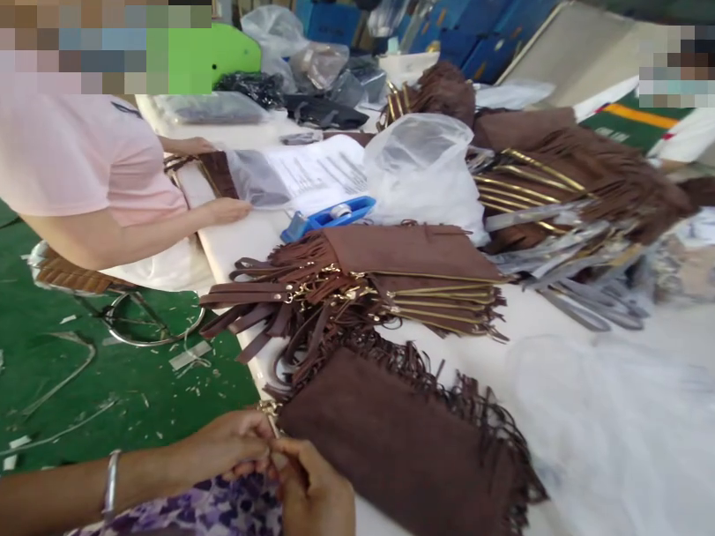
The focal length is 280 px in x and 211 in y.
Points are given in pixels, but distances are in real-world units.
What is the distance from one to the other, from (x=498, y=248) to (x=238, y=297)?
60.9 centimetres

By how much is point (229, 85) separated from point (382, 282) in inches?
45.03

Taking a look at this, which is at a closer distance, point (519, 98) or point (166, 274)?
point (166, 274)

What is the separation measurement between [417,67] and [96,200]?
64.73 inches

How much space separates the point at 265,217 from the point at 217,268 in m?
0.200

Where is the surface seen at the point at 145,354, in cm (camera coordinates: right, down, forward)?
(-82.4, 45.3, 93.9)

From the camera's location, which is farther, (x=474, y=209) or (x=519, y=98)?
(x=519, y=98)

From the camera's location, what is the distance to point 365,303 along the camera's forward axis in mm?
495

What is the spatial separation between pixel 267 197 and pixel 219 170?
0.184 metres

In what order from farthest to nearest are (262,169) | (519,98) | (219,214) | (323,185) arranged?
(519,98) → (323,185) → (262,169) → (219,214)

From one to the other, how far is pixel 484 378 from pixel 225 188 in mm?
721

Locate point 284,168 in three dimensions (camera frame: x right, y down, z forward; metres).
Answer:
(-0.207, -0.370, 0.731)

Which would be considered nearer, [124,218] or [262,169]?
[124,218]

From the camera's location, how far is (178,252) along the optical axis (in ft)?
1.826

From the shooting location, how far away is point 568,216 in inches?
25.10

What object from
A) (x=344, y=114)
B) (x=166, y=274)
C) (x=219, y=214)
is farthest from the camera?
(x=344, y=114)

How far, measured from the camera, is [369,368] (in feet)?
1.465

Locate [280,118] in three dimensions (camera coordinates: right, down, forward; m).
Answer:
(-0.295, -0.760, 0.980)

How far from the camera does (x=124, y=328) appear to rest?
94.5 centimetres

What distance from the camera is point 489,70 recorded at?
122.63 inches

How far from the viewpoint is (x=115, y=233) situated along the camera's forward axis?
1.033 ft

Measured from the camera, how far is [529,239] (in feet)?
2.300

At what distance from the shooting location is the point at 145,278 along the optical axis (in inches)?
20.60
